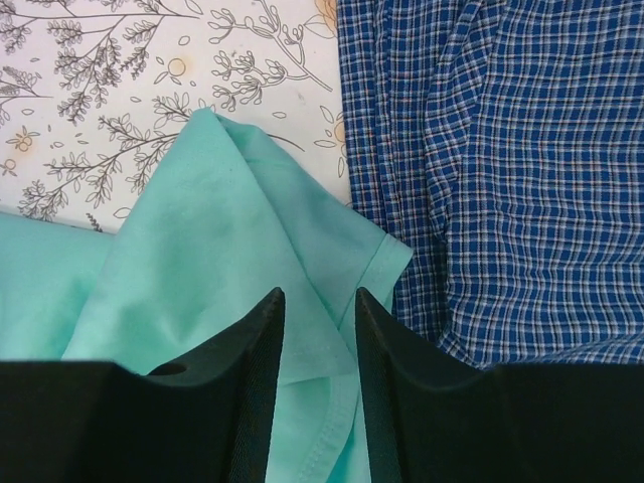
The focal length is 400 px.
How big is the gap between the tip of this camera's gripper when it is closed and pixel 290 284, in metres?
0.021

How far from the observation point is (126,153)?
20.9 cm

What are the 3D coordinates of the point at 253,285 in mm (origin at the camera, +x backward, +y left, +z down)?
(-171, 30, 17)

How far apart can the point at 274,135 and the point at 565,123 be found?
0.136 m

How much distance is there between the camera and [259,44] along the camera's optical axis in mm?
197

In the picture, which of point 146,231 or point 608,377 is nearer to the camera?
point 608,377

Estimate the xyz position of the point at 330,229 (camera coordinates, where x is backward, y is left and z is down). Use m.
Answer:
(-0.173, -0.004, -0.007)

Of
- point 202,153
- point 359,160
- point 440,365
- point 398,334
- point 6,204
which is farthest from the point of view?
point 6,204

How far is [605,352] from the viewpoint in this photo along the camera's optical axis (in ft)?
0.554

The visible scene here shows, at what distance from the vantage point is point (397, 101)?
188 millimetres

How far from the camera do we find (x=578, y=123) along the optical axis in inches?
6.82

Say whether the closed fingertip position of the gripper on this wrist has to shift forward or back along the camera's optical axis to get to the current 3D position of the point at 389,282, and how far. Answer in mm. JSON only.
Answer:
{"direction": "forward", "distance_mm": 22}

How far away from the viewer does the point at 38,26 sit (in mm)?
205

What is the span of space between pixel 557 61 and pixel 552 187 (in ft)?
0.180

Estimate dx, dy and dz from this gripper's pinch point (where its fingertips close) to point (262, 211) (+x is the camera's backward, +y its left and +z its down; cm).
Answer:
(-1.6, 2.4, -3.3)

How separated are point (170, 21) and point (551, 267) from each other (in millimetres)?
218

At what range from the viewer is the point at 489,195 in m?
0.169

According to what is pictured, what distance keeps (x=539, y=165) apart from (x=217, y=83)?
160 millimetres

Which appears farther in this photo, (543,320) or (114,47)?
(114,47)

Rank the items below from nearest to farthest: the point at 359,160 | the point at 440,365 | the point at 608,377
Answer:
the point at 608,377 → the point at 440,365 → the point at 359,160

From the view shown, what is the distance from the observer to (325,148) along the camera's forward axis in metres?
0.201

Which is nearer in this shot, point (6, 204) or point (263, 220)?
point (263, 220)

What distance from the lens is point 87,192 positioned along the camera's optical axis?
0.213 metres

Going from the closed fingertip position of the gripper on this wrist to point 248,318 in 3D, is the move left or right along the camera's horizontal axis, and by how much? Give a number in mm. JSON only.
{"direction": "left", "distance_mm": 19}

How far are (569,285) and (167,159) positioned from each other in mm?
181

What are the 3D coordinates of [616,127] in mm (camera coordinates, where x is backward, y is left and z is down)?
(-170, -128, -52)

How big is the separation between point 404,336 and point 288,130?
0.137m
